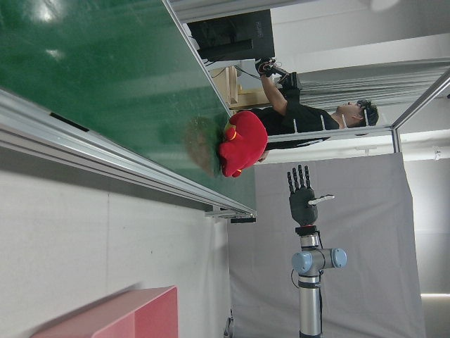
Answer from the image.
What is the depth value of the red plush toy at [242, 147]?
81.1 centimeters
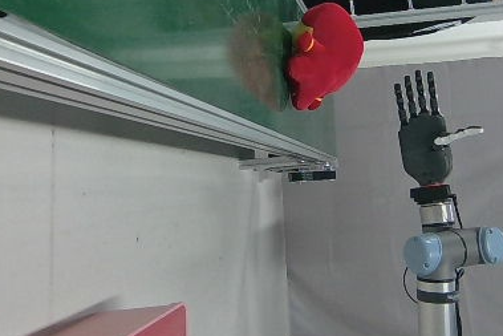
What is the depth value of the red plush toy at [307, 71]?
94.1 centimeters
